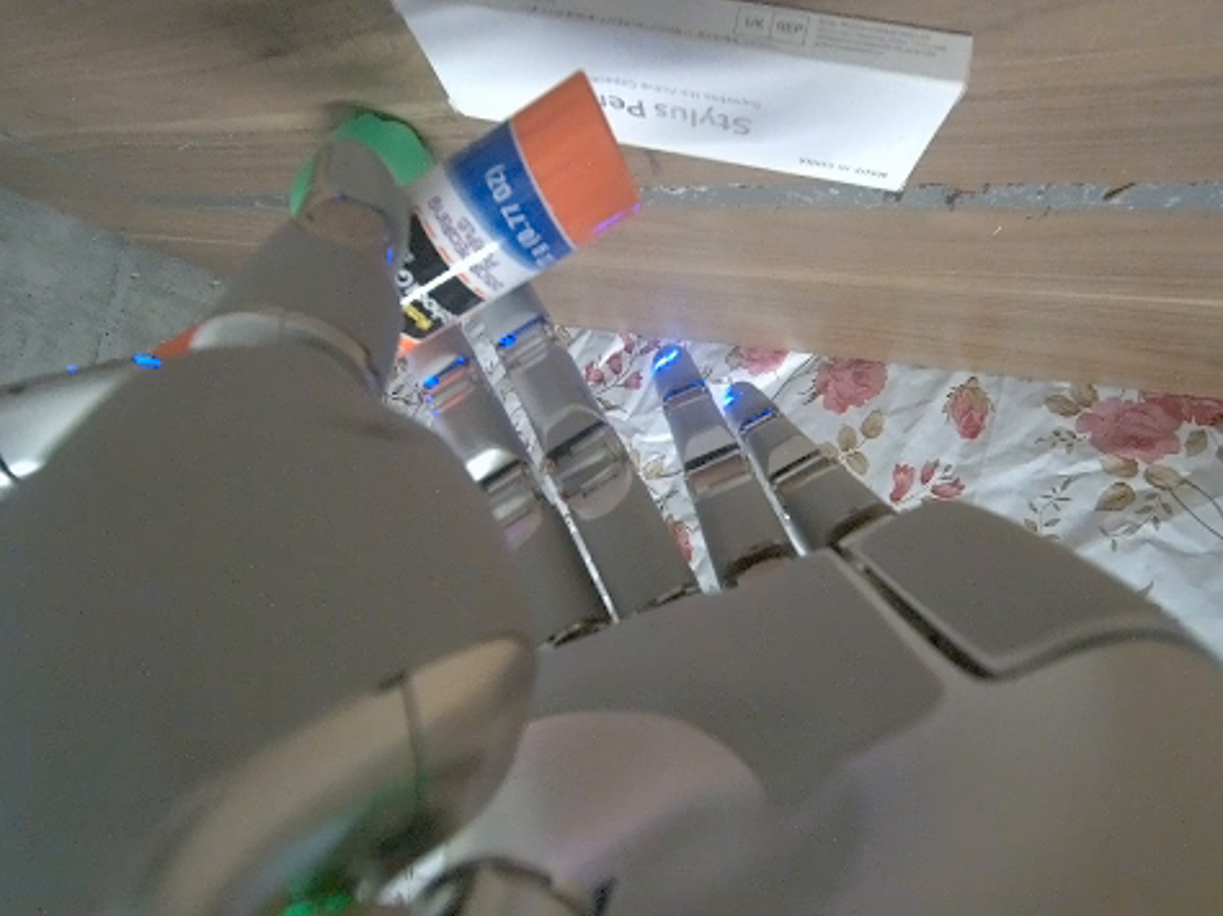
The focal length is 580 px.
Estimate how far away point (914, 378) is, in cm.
49.4
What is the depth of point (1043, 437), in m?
0.44
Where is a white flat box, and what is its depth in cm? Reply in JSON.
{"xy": [692, 63], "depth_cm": 19.1}
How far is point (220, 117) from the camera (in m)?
0.34
